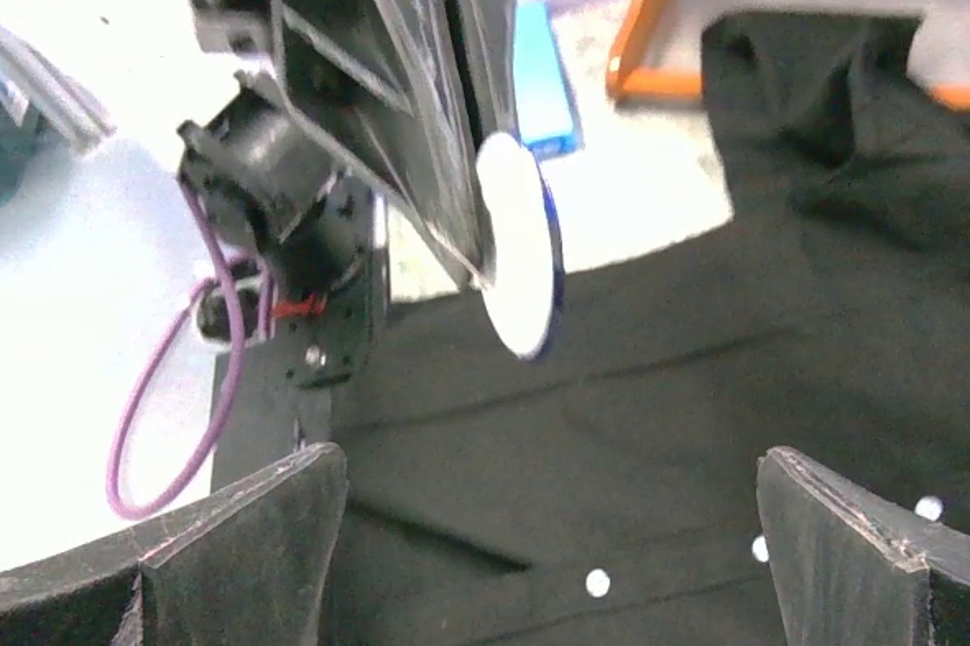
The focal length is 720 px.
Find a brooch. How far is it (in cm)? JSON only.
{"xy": [518, 253], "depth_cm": 13.3}
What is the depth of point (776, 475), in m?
0.134
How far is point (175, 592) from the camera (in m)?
0.087
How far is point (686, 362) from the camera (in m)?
0.438
